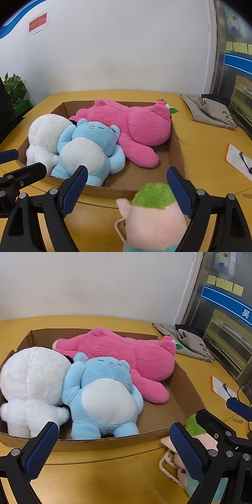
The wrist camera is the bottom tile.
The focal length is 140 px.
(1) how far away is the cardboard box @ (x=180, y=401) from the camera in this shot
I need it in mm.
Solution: 364 mm.
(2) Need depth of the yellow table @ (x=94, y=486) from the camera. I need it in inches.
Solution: 7.0 in.
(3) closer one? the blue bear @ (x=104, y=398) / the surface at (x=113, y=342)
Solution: The blue bear @ (x=104, y=398).
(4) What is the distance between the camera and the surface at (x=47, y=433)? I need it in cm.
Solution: 8.4 cm.
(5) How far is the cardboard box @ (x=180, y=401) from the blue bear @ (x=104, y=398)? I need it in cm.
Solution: 24.2 cm.
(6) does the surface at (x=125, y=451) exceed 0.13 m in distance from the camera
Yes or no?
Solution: Yes.
